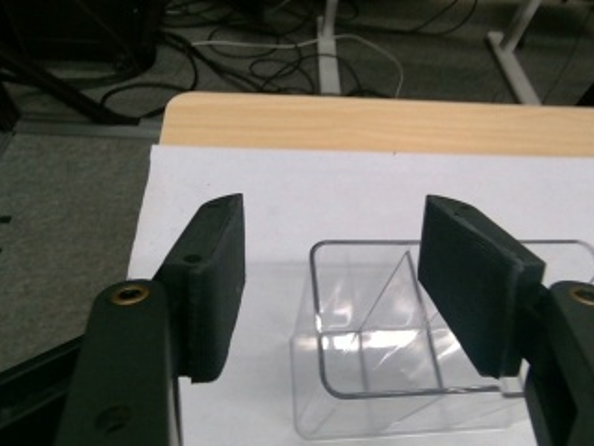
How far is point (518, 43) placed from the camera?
5.599 ft

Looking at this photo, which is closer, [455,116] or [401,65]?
[455,116]

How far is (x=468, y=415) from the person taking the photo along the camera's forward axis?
176 mm

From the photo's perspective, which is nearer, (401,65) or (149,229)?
(149,229)

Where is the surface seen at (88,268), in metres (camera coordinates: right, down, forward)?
(-0.467, 0.102, 0.910)

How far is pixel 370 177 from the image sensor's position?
32.9cm

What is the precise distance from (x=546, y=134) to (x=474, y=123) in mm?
79

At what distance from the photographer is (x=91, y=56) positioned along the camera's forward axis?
128.8cm

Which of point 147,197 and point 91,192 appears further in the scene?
point 91,192

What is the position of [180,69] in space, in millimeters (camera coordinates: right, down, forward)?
(-394, -521, 1377)

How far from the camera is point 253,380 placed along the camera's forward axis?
0.756 ft

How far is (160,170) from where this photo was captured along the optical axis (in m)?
0.313

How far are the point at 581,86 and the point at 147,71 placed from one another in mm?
1645

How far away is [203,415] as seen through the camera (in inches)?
8.58

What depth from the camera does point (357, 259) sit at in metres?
0.173

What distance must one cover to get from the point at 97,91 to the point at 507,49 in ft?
4.978

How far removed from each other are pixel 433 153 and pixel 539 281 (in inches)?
12.94

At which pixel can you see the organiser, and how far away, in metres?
(377,363), 0.242 metres
